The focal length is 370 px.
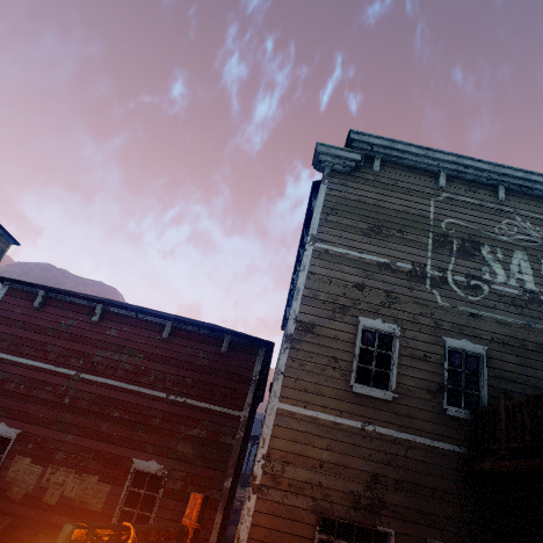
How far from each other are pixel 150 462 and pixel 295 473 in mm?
4464

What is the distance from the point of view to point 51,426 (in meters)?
9.69

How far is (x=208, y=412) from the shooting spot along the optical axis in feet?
32.8

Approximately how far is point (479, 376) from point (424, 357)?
1.30m

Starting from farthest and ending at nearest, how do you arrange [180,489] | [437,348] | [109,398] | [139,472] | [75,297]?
1. [139,472]
2. [75,297]
3. [109,398]
4. [180,489]
5. [437,348]

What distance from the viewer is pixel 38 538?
336 inches

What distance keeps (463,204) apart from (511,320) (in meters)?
3.45

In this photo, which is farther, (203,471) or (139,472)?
(139,472)

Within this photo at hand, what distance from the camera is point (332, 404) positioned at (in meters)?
7.47

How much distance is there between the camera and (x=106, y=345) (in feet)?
35.4

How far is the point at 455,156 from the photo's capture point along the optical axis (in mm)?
10615

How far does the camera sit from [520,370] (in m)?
7.99

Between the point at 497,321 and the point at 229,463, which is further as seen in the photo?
the point at 229,463

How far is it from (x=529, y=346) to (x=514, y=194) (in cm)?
463

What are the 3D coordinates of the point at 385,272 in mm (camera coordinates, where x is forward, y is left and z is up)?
(9037, -2836, -34)

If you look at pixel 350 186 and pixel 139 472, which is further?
pixel 139 472

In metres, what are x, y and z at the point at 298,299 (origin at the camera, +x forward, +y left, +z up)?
(8.53, -0.65, -0.68)

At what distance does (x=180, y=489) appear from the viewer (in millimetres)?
9114

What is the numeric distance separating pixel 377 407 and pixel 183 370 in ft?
18.4

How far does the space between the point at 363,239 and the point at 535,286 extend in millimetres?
4466

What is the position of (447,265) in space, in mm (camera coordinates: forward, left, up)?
(9241, -4475, 143)

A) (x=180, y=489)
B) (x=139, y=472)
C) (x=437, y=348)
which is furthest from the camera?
(x=139, y=472)

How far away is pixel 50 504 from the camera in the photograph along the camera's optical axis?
29.1 feet
